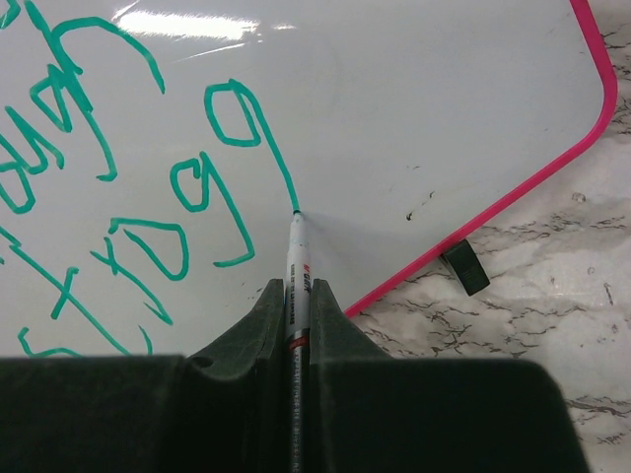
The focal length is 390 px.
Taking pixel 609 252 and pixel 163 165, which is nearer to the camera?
pixel 163 165

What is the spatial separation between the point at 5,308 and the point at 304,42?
19.8cm

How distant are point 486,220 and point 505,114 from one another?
0.053 metres

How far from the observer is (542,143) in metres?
0.186

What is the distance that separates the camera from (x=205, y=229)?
18.9cm

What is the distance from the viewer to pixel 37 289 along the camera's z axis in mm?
194

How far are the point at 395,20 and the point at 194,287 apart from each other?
0.514ft

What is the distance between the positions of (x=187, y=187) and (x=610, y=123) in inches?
8.81

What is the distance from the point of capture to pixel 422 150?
182 mm

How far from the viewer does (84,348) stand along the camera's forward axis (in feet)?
0.693

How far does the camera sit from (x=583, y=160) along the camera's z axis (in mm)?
208

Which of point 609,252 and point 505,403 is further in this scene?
point 609,252

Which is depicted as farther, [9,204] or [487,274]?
[487,274]

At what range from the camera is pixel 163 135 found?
16.9 centimetres

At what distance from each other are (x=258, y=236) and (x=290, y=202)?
24mm

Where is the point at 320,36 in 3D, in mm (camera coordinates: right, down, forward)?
(1, -83, 158)

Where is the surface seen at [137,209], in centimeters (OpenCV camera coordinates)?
(-8.5, -1.4, 18.1)

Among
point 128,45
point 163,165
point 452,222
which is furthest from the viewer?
point 452,222

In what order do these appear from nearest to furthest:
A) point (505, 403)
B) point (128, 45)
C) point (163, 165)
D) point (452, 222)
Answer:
point (505, 403)
point (128, 45)
point (163, 165)
point (452, 222)

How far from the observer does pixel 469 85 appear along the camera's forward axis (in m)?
0.171

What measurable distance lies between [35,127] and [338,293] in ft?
0.523

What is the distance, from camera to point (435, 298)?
224 millimetres

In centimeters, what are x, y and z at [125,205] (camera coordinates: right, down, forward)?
(-9.0, -1.6, 18.0)
